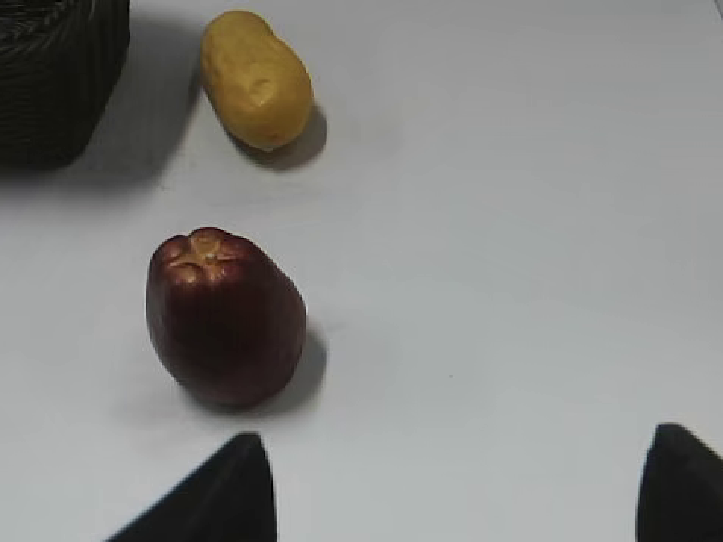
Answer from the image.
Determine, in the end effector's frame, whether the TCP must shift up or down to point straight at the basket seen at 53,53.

up

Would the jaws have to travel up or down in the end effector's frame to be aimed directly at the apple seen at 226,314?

down

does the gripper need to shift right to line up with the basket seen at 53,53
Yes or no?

no

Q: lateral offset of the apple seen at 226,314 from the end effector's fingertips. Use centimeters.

left 10.0 cm

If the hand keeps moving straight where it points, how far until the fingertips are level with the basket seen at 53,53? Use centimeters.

33.7 cm

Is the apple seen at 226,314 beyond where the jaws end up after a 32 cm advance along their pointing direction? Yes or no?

no

